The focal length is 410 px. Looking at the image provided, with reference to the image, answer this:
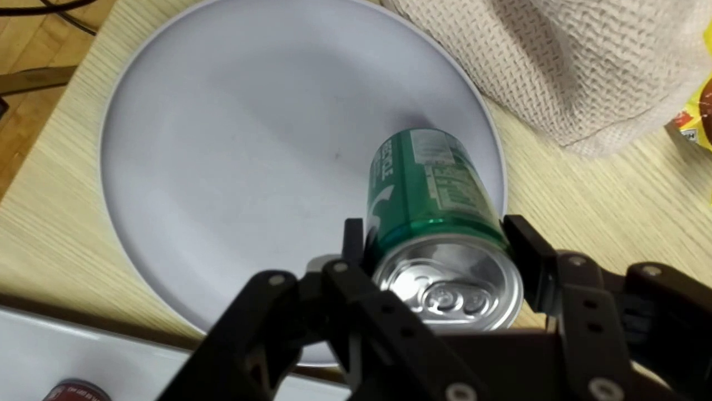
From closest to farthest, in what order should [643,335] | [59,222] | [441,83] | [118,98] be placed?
[643,335], [441,83], [118,98], [59,222]

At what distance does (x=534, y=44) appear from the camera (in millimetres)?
204

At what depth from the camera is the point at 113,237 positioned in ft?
0.98

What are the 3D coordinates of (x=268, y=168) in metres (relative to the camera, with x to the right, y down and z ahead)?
(-0.059, -0.021, 0.267)

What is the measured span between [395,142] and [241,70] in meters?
0.11

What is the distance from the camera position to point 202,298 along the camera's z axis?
12.27 inches

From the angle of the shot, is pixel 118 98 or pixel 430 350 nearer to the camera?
pixel 430 350

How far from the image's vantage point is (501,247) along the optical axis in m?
0.14

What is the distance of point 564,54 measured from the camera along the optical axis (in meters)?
0.19

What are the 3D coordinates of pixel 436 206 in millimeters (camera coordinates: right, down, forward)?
(28, 2, 146)

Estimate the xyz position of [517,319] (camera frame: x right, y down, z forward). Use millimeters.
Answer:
(118, 88, 303)

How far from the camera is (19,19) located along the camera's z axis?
36.61 inches

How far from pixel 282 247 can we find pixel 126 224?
0.366ft

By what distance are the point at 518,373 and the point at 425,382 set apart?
25 millimetres

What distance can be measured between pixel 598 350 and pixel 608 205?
0.21 m

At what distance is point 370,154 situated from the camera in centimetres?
25.8

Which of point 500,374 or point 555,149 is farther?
point 555,149

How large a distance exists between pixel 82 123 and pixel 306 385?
0.825ft

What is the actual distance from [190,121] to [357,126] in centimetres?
10.6

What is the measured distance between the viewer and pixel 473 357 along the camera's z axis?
90mm

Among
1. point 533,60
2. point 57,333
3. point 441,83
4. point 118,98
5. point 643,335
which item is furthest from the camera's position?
point 57,333

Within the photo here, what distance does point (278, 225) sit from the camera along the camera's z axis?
0.933ft

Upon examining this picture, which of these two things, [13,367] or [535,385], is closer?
[535,385]
